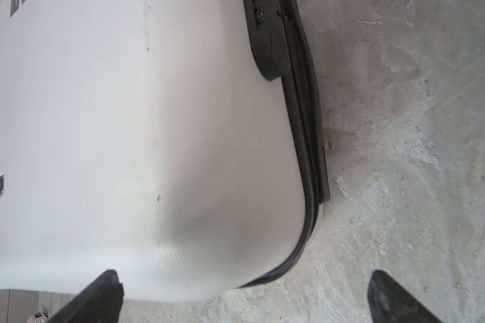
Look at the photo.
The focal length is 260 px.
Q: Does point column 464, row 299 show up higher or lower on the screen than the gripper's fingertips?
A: lower
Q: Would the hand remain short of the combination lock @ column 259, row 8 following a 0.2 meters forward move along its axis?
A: no
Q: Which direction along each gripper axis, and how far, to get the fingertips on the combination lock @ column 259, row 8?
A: 0.6 inches to the right; 3.2 inches up; 4.4 inches forward
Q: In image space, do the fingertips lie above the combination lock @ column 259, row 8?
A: no
